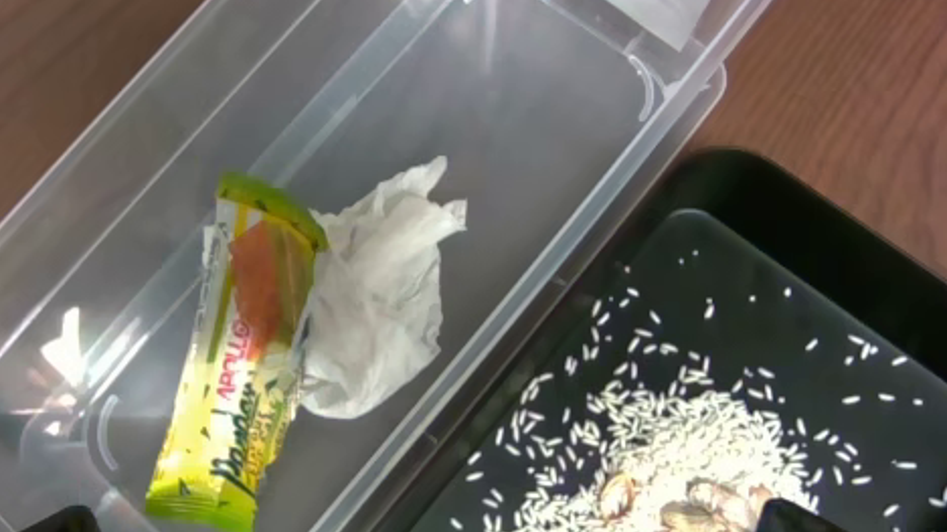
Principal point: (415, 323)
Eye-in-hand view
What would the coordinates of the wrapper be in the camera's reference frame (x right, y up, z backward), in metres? (-0.060, -0.023, -0.239)
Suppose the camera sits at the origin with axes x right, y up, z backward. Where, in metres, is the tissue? (-0.014, 0.011, -0.255)
